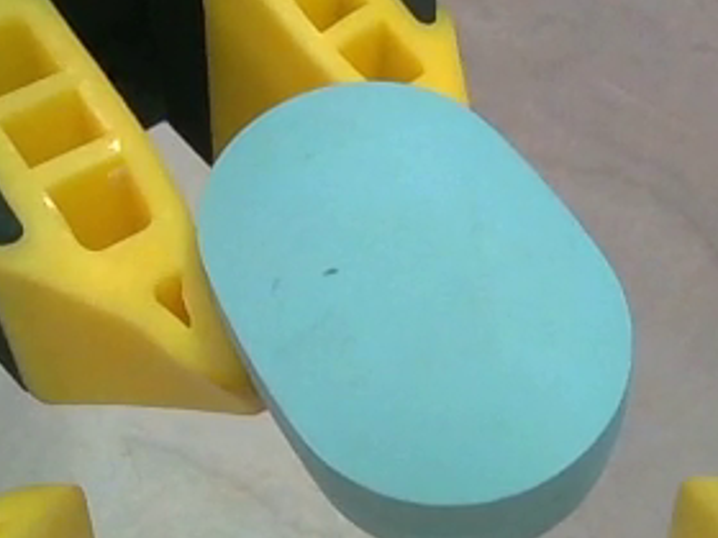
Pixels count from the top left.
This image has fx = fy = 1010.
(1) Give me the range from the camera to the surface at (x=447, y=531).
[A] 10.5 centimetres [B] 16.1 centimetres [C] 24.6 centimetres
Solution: [A]
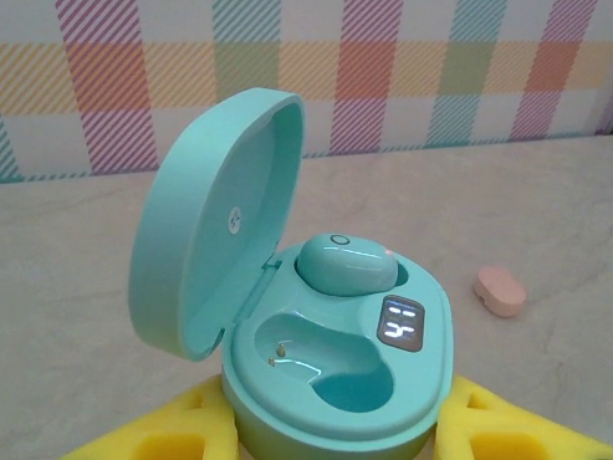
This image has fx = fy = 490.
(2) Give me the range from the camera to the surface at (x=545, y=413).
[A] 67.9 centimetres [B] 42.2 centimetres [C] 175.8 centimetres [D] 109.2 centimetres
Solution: [B]
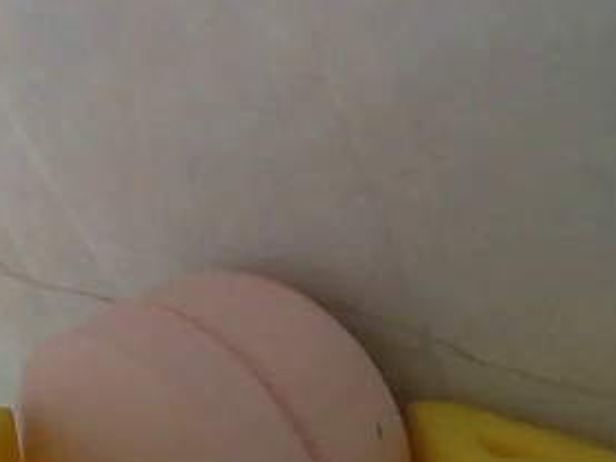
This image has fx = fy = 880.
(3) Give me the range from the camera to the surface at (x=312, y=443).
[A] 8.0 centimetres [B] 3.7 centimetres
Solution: [A]
